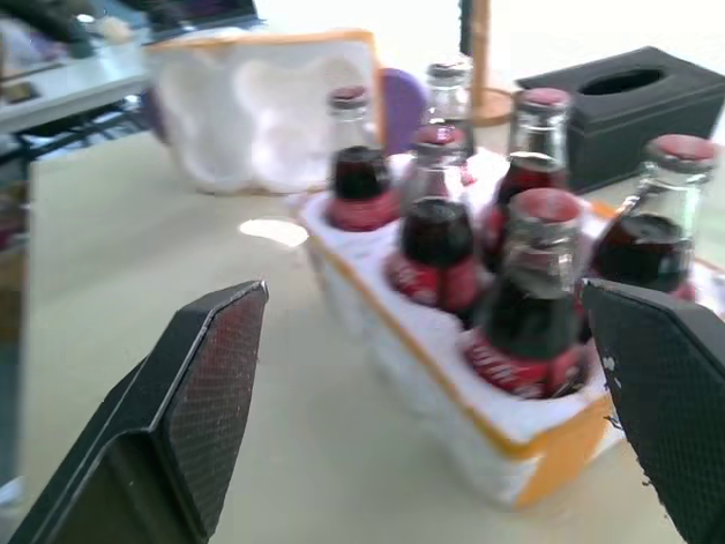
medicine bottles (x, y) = not in view
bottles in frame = 1
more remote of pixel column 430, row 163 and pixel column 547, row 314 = pixel column 430, row 163
